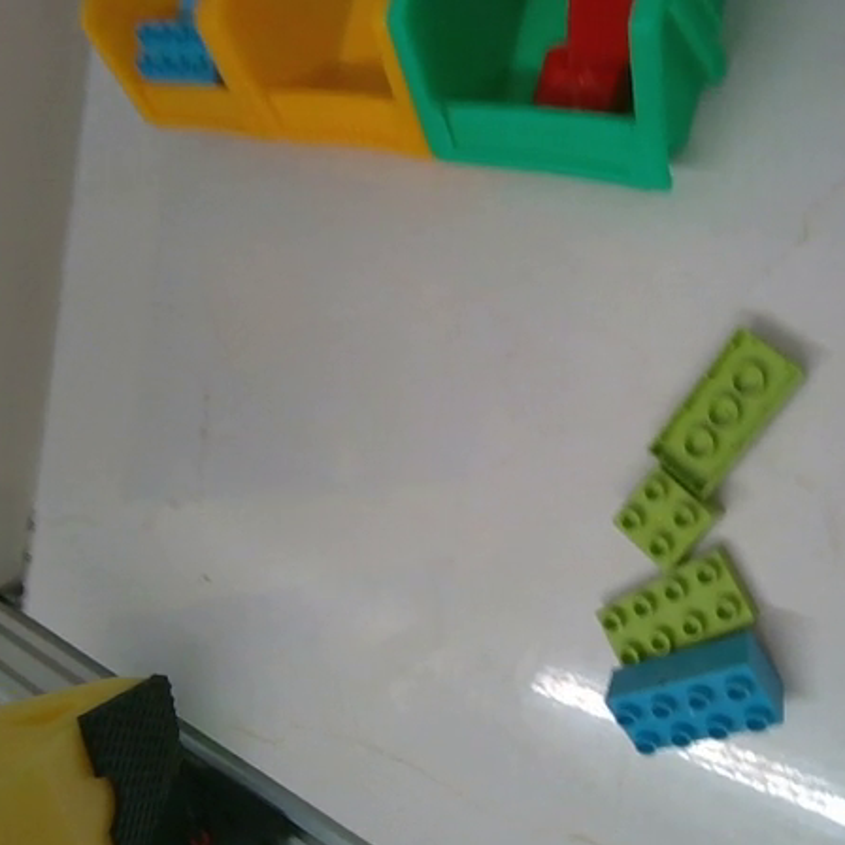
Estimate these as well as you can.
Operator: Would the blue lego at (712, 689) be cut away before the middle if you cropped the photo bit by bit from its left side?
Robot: no
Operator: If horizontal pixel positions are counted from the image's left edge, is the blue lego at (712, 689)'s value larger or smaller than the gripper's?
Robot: larger
